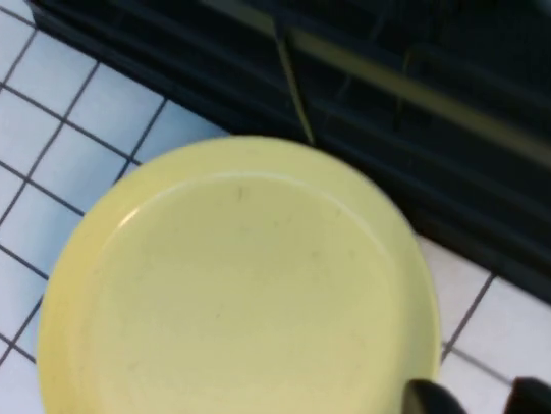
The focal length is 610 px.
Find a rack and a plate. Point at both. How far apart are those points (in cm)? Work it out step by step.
Rack: at (393, 61), depth ≈ 20.4 cm
Plate: at (230, 317), depth ≈ 32.7 cm
Gap in the image plane ≈ 11.1 cm
Depth gap = 32.7 − 20.4 = 12.3 cm
Total distance = √(gap in the image plane² + depth gap²) = √(11.1² + 12.3²) = 16.6 cm
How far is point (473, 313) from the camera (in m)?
0.31
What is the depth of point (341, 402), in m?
0.31
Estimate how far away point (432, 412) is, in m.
0.10
